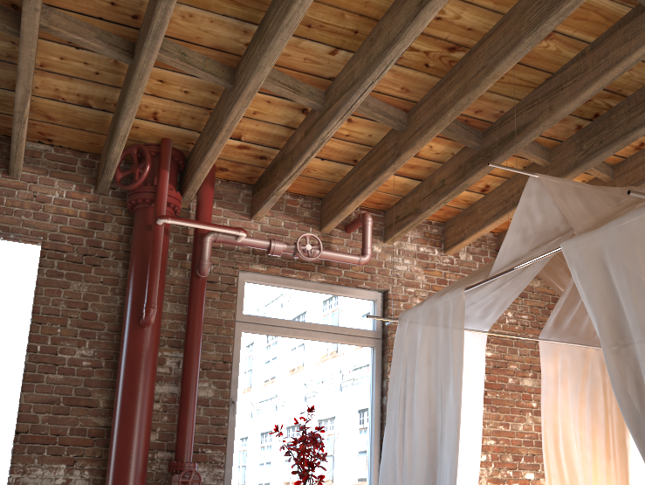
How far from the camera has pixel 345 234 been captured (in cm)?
639

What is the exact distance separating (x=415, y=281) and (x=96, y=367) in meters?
2.69

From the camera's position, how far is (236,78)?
466 cm

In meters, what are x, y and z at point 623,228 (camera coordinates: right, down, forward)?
(1.23, -0.06, 3.11)

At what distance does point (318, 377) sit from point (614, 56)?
319 cm

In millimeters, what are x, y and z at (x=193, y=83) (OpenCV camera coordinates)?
(-799, -976, 4874)

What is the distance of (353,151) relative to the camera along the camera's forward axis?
18.5 ft

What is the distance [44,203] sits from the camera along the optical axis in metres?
5.51

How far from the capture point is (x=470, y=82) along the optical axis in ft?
14.5

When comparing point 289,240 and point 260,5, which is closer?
point 260,5

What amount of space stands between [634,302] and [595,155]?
90.3 inches

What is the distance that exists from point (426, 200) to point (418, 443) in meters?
2.22

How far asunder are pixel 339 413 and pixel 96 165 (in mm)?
2632

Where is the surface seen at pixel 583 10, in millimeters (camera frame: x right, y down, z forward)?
(1384, -1230, 4149)

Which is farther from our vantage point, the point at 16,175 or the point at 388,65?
the point at 16,175

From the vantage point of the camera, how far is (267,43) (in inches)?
161

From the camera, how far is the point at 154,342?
17.2 ft

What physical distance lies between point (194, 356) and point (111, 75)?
1922mm

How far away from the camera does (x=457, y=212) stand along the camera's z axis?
21.6 feet

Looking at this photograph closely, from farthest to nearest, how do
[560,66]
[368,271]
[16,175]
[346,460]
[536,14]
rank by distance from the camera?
[368,271] > [346,460] > [16,175] > [560,66] > [536,14]

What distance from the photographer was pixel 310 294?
6.20 m

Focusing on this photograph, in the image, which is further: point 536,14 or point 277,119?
point 277,119

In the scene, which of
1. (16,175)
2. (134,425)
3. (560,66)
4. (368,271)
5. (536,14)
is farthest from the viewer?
(368,271)
